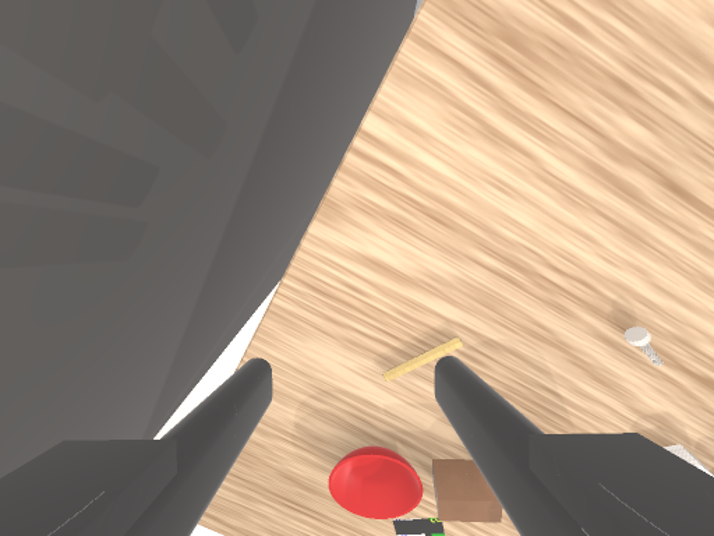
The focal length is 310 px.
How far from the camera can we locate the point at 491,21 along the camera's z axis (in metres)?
0.177

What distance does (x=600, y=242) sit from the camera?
215mm

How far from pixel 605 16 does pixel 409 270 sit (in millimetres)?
183

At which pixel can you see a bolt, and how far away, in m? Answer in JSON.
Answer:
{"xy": [642, 339], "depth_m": 0.224}

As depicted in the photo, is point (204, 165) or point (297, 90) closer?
point (204, 165)

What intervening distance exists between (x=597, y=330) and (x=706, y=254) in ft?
0.272

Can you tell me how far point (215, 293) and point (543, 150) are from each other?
0.337 metres

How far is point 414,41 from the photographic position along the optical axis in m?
0.183

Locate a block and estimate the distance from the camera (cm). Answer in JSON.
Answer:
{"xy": [463, 493], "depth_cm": 27.3}

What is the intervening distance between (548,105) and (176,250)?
254 millimetres

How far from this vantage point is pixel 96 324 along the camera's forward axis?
0.166 metres

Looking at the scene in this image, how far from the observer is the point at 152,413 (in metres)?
0.368

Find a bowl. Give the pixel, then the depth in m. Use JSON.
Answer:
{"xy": [375, 483], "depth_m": 0.318}

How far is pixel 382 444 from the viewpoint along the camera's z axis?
0.304 m

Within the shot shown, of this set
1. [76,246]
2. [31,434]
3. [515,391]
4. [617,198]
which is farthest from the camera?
[515,391]

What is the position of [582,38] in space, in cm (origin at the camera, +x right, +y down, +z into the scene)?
(12.8, -13.0, 17.6)

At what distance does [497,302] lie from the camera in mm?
239

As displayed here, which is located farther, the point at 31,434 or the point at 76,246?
the point at 31,434

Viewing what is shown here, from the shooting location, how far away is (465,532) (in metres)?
0.341

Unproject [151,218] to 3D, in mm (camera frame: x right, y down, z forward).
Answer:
(-108, -26, 162)
